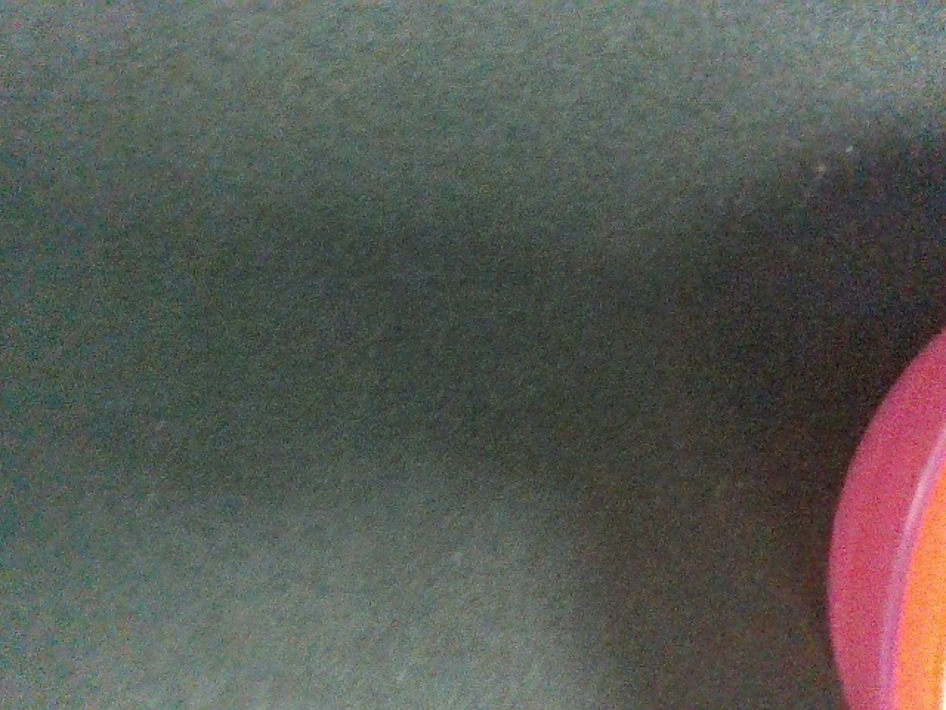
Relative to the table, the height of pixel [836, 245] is 0 mm.
